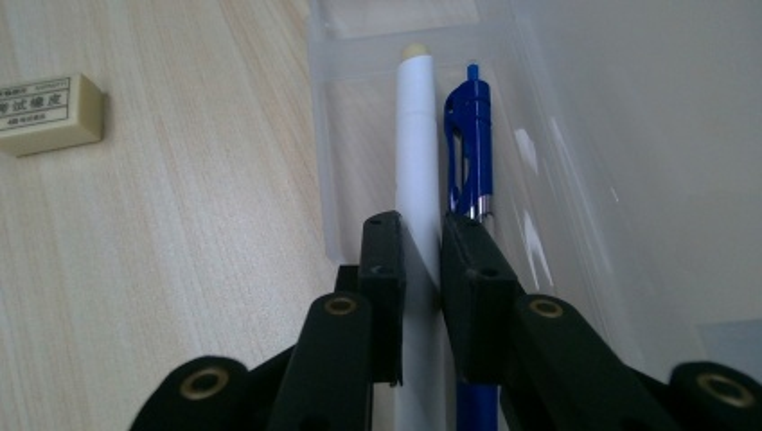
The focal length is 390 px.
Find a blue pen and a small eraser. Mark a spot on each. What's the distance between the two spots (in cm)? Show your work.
Blue pen: pixel (466, 103), depth ~ 13.5 cm
Small eraser: pixel (51, 108), depth ~ 13.4 cm
Offset in the image plane ~ 14.3 cm
Depth offset = 13.5 - 13.4 = 0.1 cm
Total distance = sqrt(offset in the image plane**2 + depth offset**2) = sqrt(14.3**2 + 0.1**2) = 14.3 cm
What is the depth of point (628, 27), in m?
0.16
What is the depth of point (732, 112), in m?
0.14
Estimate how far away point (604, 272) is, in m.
0.13
